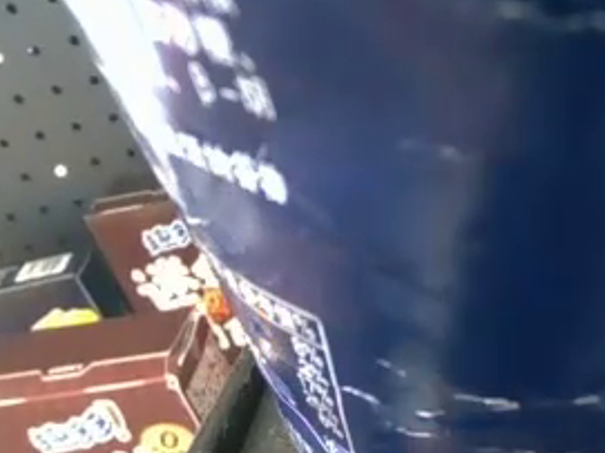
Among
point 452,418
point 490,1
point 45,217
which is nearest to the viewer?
point 490,1

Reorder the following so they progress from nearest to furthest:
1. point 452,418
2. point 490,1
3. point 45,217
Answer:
point 490,1, point 452,418, point 45,217

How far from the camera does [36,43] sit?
0.45 meters

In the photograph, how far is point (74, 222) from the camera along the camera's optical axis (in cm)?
50.7

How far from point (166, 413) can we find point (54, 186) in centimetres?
26.5

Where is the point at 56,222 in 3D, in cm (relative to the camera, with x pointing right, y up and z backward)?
(-15.5, 0.1, -50.9)

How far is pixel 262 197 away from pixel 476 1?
1.8 cm

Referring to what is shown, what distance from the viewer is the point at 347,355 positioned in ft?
0.18

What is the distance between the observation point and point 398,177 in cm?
4.0

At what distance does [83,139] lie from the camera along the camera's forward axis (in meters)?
0.48

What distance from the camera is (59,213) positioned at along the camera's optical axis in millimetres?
506

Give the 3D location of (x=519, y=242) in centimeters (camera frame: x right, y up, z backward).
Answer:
(1.2, -0.1, -4.1)

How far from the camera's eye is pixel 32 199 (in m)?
0.50

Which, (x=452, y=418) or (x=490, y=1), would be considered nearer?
(x=490, y=1)

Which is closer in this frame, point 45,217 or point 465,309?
point 465,309

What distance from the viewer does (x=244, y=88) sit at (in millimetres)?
41

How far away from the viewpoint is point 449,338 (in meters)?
0.05

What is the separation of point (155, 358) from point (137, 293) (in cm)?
14.5

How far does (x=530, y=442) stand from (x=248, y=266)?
0.03 metres

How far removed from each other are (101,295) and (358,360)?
416 mm

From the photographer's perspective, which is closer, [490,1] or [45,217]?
[490,1]

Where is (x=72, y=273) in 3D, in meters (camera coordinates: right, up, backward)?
(-0.127, -0.028, -0.440)
